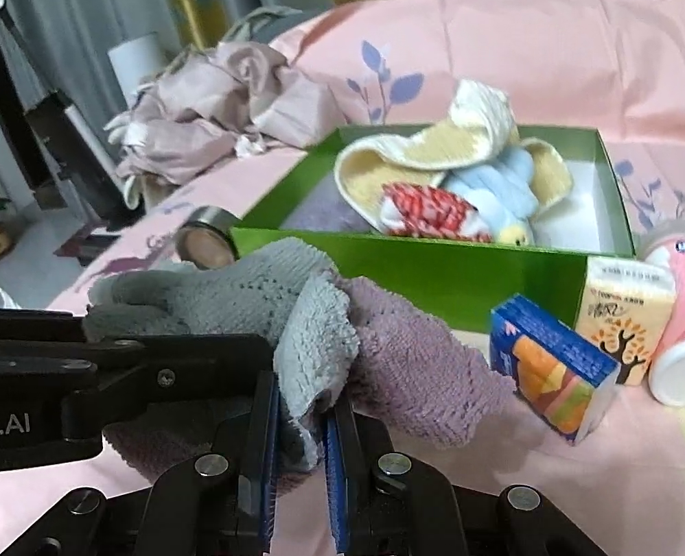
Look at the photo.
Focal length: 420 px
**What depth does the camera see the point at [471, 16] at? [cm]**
It's roughly 48.9 cm from the lens.

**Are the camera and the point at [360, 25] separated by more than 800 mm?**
No

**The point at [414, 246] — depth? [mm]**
About 236 mm.

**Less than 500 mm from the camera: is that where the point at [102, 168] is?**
No

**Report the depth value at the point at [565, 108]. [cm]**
About 48.4 cm from the camera.

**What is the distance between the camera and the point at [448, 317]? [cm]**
26.1 cm or so.

